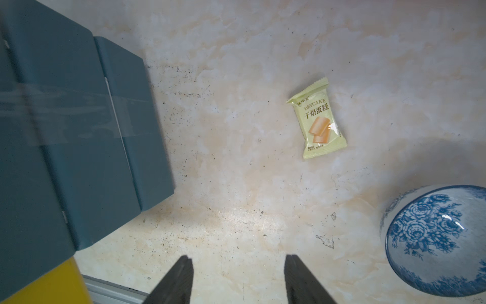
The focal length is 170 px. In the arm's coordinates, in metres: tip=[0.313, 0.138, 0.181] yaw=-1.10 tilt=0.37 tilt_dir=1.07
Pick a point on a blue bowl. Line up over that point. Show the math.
Blue bowl: pixel (436, 232)
Spot straight below the gripper: (267, 176)
Error right in the image: about 0.208 m
Error up in the image: about -0.051 m
Image right, in the arm's axes = (cos(yaw), sin(yaw)) = (cos(-1.10), sin(-1.10)) = (0.454, -0.891)
Image up, in the arm's axes = (-sin(yaw), cos(yaw)) = (0.891, 0.454)
Move = error right * image right + error up * image up = 0.208 * (0.454, -0.891) + (-0.051) * (0.891, 0.454) = (0.049, -0.208) m
Goal = tip + move = (0.313, 0.138) + (0.049, -0.208) = (0.362, -0.070) m
Distance to move = sqrt(0.049^2 + (-0.208)^2) = 0.214 m
Lined up already (within 0.02 m)? 0.214 >= 0.02, so no
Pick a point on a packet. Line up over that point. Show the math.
Packet: pixel (324, 139)
Spot straight below the gripper: (267, 176)
Error right in the image: about 0.071 m
Error up in the image: about 0.052 m
Image right, in the arm's axes = (cos(yaw), sin(yaw)) = (cos(-1.10), sin(-1.10)) = (0.454, -0.891)
Image up, in the arm's axes = (-sin(yaw), cos(yaw)) = (0.891, 0.454)
Move = error right * image right + error up * image up = 0.071 * (0.454, -0.891) + 0.052 * (0.891, 0.454) = (0.079, -0.040) m
Goal = tip + move = (0.313, 0.138) + (0.079, -0.040) = (0.392, 0.098) m
Distance to move = sqrt(0.079^2 + (-0.040)^2) = 0.089 m
Lined up already (within 0.02 m)? 0.089 >= 0.02, so no
